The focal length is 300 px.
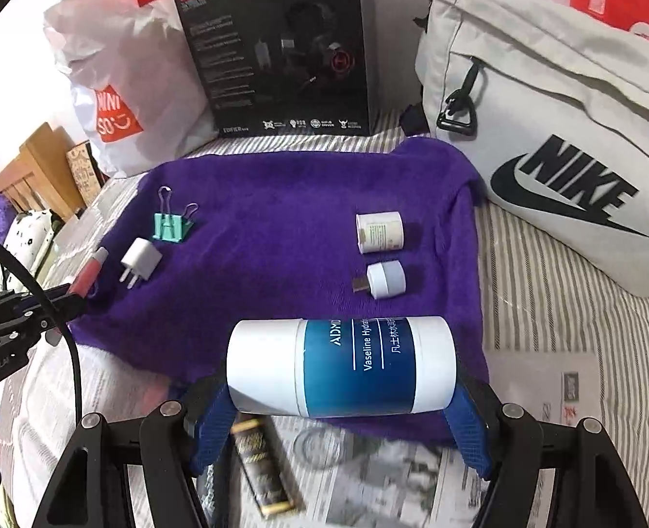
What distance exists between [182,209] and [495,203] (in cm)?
32.1

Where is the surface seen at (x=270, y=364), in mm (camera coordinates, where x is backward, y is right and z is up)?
(-93, -18, -33)

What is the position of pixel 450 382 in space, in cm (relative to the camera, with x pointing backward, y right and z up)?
(-8.6, 4.1, -3.9)

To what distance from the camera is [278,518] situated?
130mm

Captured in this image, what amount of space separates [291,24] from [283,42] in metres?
0.025

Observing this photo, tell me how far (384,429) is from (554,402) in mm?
118

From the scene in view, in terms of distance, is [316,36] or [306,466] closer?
[306,466]

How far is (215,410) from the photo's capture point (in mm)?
77

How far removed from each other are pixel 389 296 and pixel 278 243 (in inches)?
4.12

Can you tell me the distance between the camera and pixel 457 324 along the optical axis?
15.9 cm

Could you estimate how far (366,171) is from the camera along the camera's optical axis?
0.251m

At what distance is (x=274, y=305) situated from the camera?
213 mm

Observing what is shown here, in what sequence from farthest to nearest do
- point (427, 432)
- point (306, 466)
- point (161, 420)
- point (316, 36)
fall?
point (316, 36) → point (306, 466) → point (427, 432) → point (161, 420)

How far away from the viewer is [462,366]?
0.091 m

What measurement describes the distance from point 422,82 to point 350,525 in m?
0.393

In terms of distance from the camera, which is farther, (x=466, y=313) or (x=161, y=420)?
(x=466, y=313)

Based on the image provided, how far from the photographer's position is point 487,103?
7.05 inches

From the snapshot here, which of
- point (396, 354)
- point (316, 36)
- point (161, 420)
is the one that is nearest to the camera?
point (161, 420)

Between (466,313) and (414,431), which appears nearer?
(414,431)

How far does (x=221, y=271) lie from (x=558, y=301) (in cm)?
27.6

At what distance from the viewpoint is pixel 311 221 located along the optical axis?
255mm

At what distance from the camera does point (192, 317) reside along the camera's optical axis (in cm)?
21.8

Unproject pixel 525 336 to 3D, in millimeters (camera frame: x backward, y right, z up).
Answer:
(-170, 140, -51)
